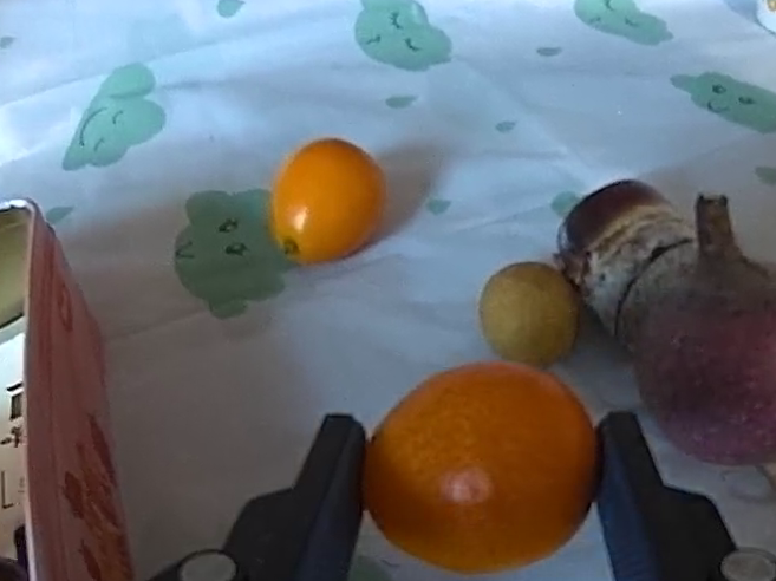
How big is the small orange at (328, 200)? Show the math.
Actual span ≈ 3.8 cm
Edge pixels: (328, 137), (328, 262)
Span in pixels = 262 - 137 = 125 px
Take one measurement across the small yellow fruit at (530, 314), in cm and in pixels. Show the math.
Actual span ≈ 2.6 cm
Edge pixels: (478, 314), (581, 314)
Span in pixels = 581 - 478 = 103 px
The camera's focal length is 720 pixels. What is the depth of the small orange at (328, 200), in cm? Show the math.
Distance = focal length × actual span / span in pixels = 720 × 3.8 / 125 = 21.9 cm
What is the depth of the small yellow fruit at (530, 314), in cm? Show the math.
Distance = focal length × actual span / span in pixels = 720 × 2.6 / 103 = 18.2 cm
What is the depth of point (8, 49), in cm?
29.3
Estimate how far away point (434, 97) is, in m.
0.305
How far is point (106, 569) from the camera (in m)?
0.123
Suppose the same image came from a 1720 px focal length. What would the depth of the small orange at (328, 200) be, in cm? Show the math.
Distance = focal length × actual span / span in pixels = 1720 × 3.8 / 125 = 52.3 cm
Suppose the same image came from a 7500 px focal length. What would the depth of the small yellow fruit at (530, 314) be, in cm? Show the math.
Distance = focal length × actual span / span in pixels = 7500 × 2.6 / 103 = 189.3 cm
